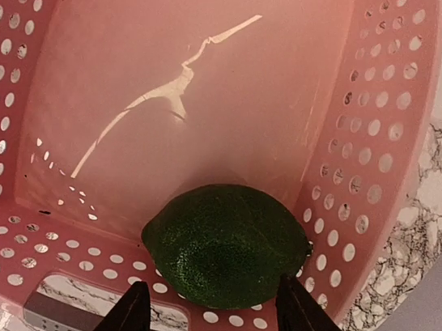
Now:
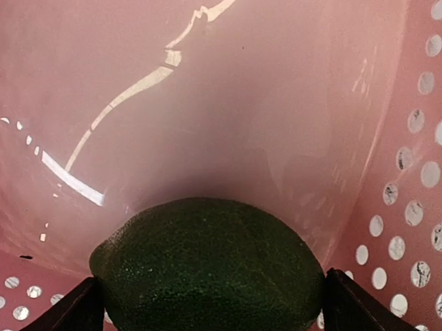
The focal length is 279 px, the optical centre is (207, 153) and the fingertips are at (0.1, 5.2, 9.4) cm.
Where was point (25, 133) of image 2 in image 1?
[66, 114]
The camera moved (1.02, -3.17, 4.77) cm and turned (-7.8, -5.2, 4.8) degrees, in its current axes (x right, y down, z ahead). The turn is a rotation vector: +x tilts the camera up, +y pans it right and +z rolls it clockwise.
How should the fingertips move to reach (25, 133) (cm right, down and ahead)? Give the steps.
Match in image 1: (66, 114)
Lens distortion: too large to triangulate
Depth by eye ≈ 10.4 cm
Right of the camera ≈ -8.0 cm
Down from the camera ≈ -0.8 cm
From the fingertips = (right, down, depth) - fingertips = (-8.0, -0.8, 10.4) - (0.1, 5.2, 9.4) = (-8.1, -6.0, 1.0) cm
Would the fingertips close on that exact spot? no
